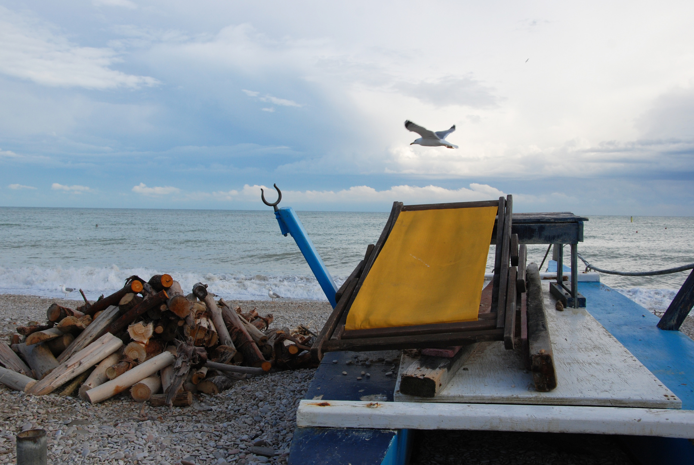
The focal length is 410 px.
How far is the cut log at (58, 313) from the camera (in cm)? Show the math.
Opposite edges: (46, 313), (74, 313)
Physical size ~ 29.5 cm
Apparent size = 74 - 46 = 28 px
Distance from the camera = focal length * physical size / apparent size = 410 * 29.5 / 28 = 432.0 cm
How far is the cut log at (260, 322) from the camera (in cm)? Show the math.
Opposite edges: (255, 327), (273, 314)
Physical size ~ 29.2 cm
Apparent size = sqrt((273 - 255)**2 + (327 - 314)**2) = 22 px
Distance from the camera = focal length * physical size / apparent size = 410 * 29.2 / 22 = 544.2 cm
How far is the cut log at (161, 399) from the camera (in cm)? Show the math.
Opposite edges: (148, 402), (192, 398)
Physical size ~ 39.3 cm
Apparent size = sqrt((192 - 148)**2 + (402 - 398)**2) = 44 px
Distance from the camera = focal length * physical size / apparent size = 410 * 39.3 / 44 = 366.2 cm
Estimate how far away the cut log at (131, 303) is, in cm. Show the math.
Opposite edges: (120, 311), (141, 296)
Physical size ~ 26.8 cm
Apparent size = sqrt((141 - 120)**2 + (311 - 296)**2) = 26 px
Distance from the camera = focal length * physical size / apparent size = 410 * 26.8 / 26 = 422.6 cm
